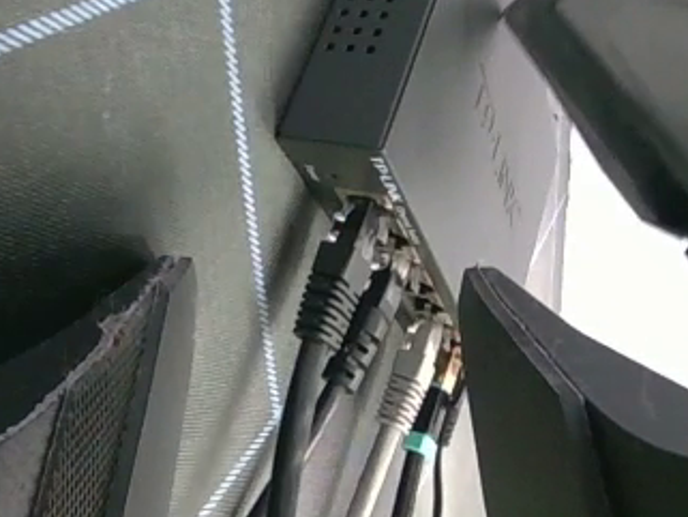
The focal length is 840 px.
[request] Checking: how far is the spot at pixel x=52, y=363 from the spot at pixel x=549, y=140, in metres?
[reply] It comes to 0.266 metres.
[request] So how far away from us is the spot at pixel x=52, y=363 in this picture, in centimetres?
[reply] It's roughly 9.6 centimetres from the lens.
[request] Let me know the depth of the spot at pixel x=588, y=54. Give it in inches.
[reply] The depth is 7.5 inches.
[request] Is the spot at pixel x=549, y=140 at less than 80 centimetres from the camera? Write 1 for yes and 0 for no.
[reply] 1
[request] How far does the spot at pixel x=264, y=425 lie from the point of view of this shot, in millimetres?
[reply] The camera is 196 millimetres from the spot at pixel x=264, y=425.
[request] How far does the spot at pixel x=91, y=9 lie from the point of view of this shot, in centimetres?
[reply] The camera is 12.0 centimetres from the spot at pixel x=91, y=9.
